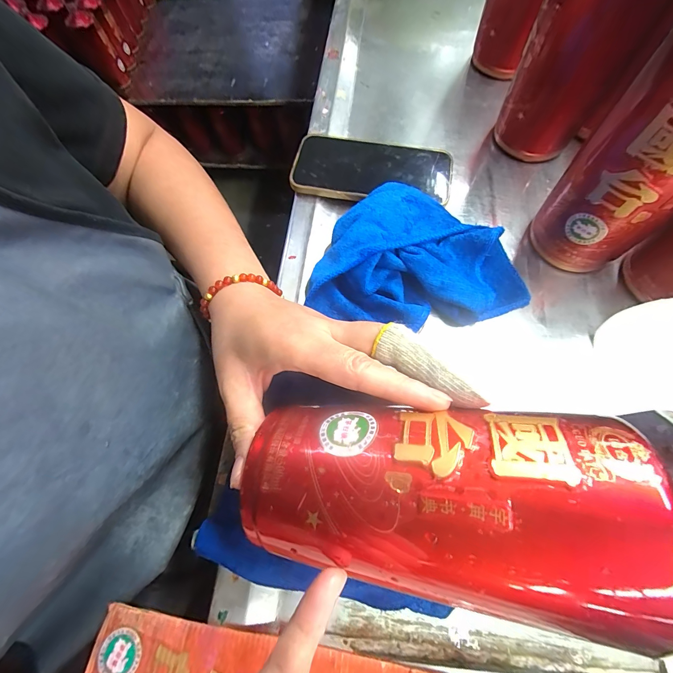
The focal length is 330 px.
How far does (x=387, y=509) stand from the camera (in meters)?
0.13

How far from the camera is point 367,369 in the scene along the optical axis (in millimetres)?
162

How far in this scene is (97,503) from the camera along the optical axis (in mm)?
177

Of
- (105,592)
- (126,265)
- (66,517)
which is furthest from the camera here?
(105,592)

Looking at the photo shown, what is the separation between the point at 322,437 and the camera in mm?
154

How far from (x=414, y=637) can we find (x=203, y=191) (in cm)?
36.7

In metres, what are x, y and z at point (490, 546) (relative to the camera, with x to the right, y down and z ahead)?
(0.055, 0.074, 0.115)

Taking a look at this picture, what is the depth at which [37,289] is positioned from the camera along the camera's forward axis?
157mm

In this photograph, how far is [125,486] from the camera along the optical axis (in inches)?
7.40

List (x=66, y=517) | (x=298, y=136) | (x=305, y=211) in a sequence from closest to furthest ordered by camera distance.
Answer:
(x=66, y=517), (x=305, y=211), (x=298, y=136)

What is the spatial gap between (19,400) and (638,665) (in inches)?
14.53

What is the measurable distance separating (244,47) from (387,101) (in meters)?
0.98

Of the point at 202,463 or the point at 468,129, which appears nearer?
the point at 202,463

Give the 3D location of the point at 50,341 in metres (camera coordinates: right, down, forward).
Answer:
(-0.138, 0.002, 0.157)

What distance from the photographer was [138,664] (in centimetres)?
19.9

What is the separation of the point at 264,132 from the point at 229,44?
284mm

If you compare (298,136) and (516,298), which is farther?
(298,136)

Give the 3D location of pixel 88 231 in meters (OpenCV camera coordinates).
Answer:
(-0.139, -0.058, 0.182)

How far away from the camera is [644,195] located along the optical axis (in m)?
0.20

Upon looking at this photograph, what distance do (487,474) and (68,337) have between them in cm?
20.2

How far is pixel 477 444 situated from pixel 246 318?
13.9 cm

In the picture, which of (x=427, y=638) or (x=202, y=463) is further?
(x=202, y=463)

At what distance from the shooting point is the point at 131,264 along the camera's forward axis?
20.8 cm
